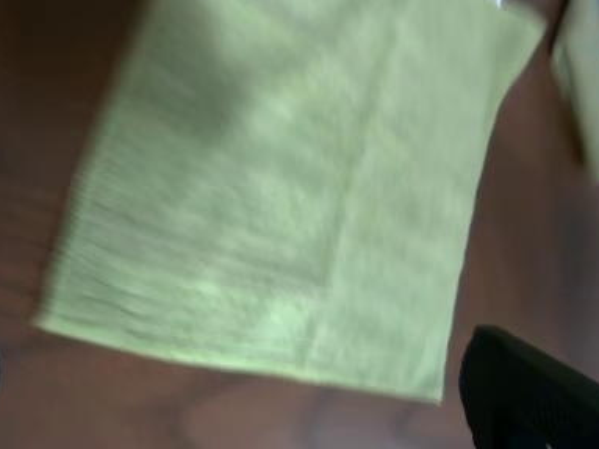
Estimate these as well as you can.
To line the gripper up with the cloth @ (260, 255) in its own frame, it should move 1.9 cm to the right and 8.3 cm down.
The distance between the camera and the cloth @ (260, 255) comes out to 26.1 cm.
